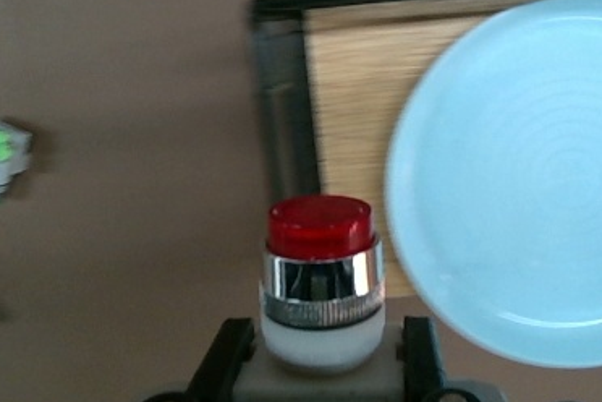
Q: If a sorter got both items wrong, which would it have put in the 'large' bin: the light-blue plate near (583, 164) or the red button near (309, 226)?
(1) the red button
(2) the light-blue plate
A: (1) the red button
Q: Is there more horizontal room between the light-blue plate near (583, 164) and the right edge of the photo than between it and the left edge?
(1) no
(2) yes
A: (1) no
Q: Would a computed width ratio of the red button near (309, 226) over the light-blue plate near (583, 164) above one be a mistake?
(1) no
(2) yes
A: (2) yes
